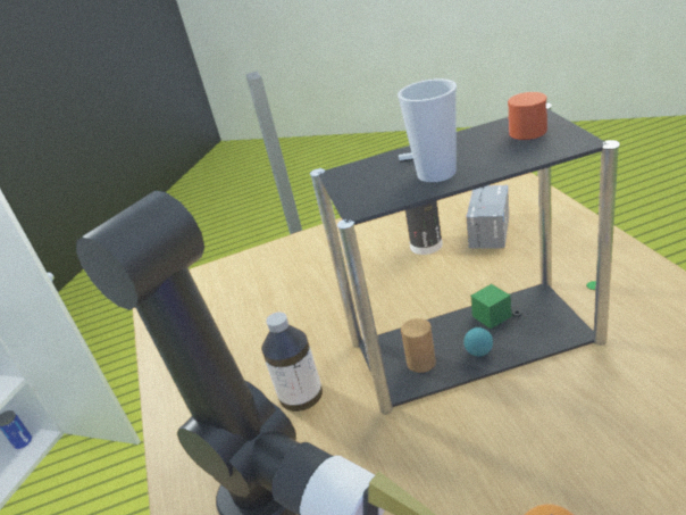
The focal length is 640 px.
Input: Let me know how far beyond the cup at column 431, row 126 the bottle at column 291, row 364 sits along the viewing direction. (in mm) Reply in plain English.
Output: About 151 mm.
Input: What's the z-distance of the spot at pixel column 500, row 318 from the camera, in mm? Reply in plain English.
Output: Depth: 1014 mm.
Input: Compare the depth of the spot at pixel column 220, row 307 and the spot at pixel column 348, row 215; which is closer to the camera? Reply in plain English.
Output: Going with the spot at pixel column 348, row 215.
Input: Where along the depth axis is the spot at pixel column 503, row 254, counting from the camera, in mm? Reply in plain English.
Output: About 1187 mm from the camera.
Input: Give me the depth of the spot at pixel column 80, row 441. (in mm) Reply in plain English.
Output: It's roughly 2191 mm from the lens.
